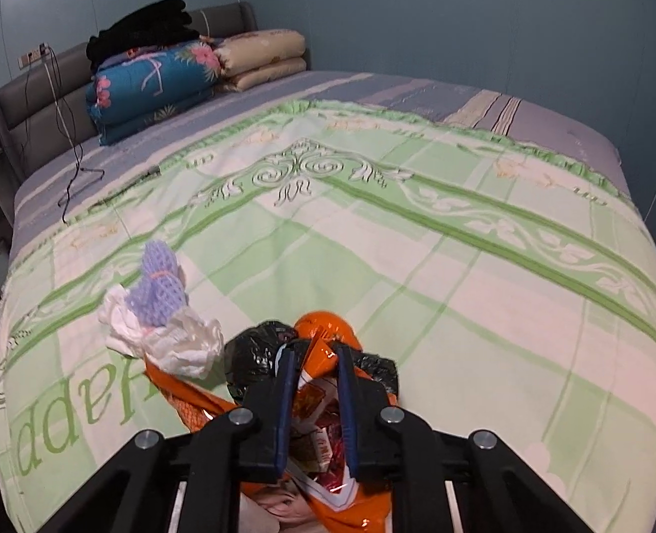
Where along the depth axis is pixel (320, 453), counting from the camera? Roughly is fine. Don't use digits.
ninety-six millimetres
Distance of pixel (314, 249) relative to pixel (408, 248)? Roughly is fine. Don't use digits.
one hundred millimetres
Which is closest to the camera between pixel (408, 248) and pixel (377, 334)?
pixel (377, 334)
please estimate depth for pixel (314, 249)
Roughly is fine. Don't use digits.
three hundred thirty millimetres
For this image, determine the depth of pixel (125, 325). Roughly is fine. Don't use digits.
two hundred thirty-five millimetres
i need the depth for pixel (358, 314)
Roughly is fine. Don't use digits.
two hundred sixty-four millimetres
